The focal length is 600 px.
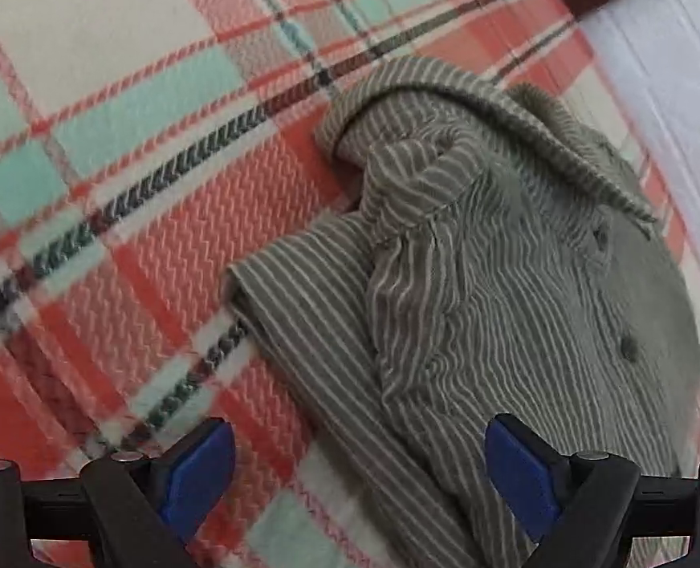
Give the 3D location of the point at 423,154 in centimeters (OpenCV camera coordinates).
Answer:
(2.4, -4.3, 19.7)

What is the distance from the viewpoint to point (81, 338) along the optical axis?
0.458ft

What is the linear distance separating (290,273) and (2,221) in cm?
8.7

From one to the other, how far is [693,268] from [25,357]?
0.609 meters

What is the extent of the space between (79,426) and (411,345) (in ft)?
0.329

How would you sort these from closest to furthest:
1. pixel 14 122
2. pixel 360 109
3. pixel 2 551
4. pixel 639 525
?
pixel 2 551 → pixel 639 525 → pixel 14 122 → pixel 360 109

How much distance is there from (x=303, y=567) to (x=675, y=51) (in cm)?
61.9

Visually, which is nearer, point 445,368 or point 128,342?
point 128,342

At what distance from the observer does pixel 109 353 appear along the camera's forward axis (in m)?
0.144

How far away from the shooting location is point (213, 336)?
0.166 m

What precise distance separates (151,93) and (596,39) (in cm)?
56.5

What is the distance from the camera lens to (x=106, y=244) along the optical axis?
0.493ft

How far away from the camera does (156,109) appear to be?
17.2 cm

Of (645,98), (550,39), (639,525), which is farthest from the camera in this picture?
(645,98)

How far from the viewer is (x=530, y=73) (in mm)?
391

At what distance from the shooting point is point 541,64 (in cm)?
41.3

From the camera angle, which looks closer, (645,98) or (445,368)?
(445,368)

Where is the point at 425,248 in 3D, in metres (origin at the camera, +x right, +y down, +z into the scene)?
(0.024, -0.011, 0.190)

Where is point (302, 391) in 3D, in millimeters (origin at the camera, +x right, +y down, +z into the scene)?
(-14, 32, 177)

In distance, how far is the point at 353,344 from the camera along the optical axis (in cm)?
18.9

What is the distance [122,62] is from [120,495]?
133mm

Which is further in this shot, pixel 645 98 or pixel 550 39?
pixel 645 98

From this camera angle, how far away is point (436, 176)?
193 mm
